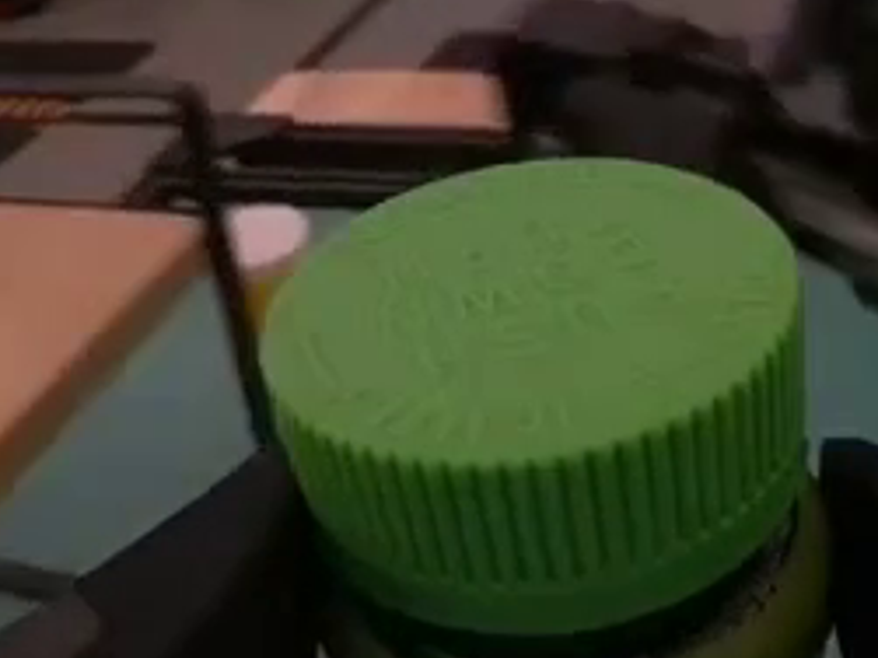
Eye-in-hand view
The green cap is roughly 0.04 m across.
